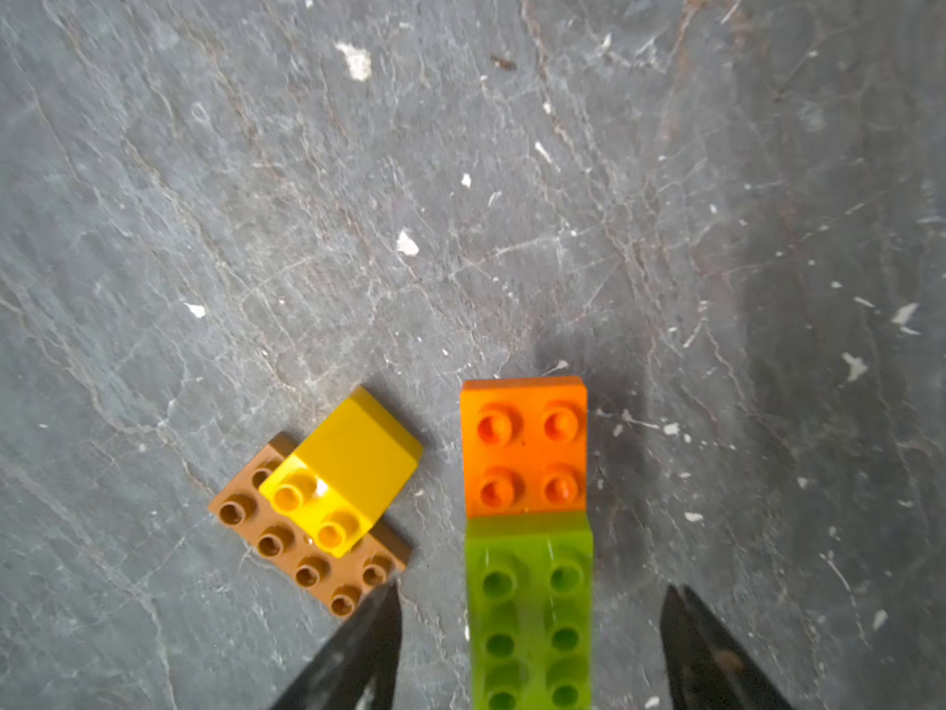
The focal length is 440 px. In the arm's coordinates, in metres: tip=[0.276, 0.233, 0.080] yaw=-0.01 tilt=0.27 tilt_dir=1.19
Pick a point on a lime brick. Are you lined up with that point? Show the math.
Lime brick: pixel (529, 554)
Spot straight below the gripper: (536, 575)
Error right in the image ≈ -0.002 m
Error up in the image ≈ 0.005 m
Image right, in the arm's axes = (cos(yaw), sin(yaw)) = (cos(-0.01), sin(-0.01)) = (1.000, -0.010)
Image up, in the arm's axes = (-sin(yaw), cos(yaw)) = (0.010, 1.000)
Move = error right · image right + error up · image up = -0.002 · (1.000, -0.010) + 0.005 · (0.010, 1.000) = (-0.002, 0.005) m
Target = tip + move = (0.276, 0.233) + (-0.002, 0.005) = (0.274, 0.238) m
Distance to move = √((-0.002)² + 0.005²) = 0.005 m
Lined up (within 0.02 m)? 0.005 < 0.02, so yes
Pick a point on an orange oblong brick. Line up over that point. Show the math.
Orange oblong brick: pixel (524, 419)
Spot straight below the gripper: (536, 575)
Error right in the image ≈ -0.002 m
Error up in the image ≈ 0.032 m
Image right, in the arm's axes = (cos(yaw), sin(yaw)) = (cos(-0.01), sin(-0.01)) = (1.000, -0.010)
Image up, in the arm's axes = (-sin(yaw), cos(yaw)) = (0.010, 1.000)
Move = error right · image right + error up · image up = -0.002 · (1.000, -0.010) + 0.032 · (0.010, 1.000) = (-0.002, 0.032) m
Target = tip + move = (0.276, 0.233) + (-0.002, 0.032) = (0.274, 0.265) m
Distance to move = √((-0.002)² + 0.032²) = 0.032 m
Already lined up (within 0.02 m)? 0.032 ≥ 0.02, so no
